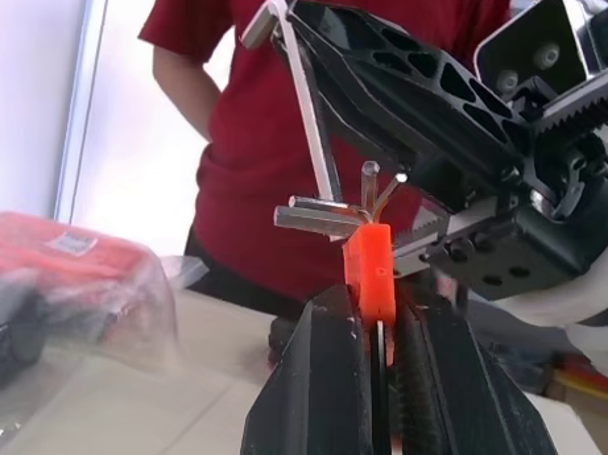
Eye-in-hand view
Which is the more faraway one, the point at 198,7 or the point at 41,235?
the point at 198,7
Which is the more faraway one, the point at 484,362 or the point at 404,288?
the point at 404,288
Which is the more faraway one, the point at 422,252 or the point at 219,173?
the point at 219,173
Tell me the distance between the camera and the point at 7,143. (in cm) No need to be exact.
90 cm
